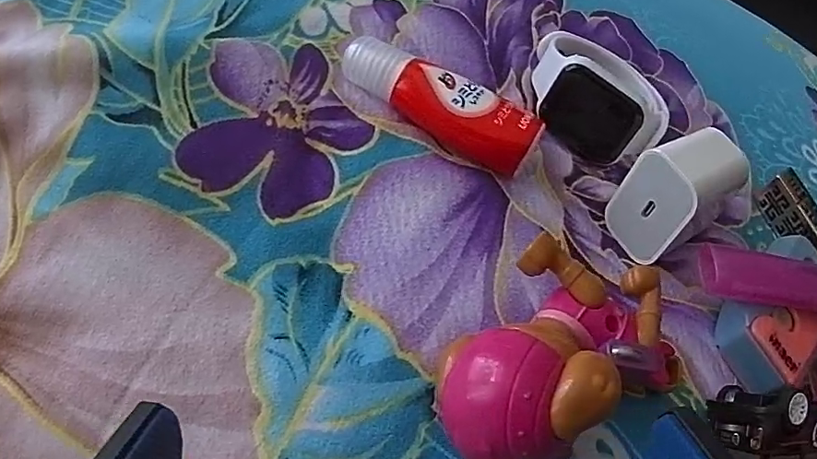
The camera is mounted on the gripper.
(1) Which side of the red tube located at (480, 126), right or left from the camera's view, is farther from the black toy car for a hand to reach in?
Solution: left
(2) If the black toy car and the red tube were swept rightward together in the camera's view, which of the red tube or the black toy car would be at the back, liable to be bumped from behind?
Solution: the red tube
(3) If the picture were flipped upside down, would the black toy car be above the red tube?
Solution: yes
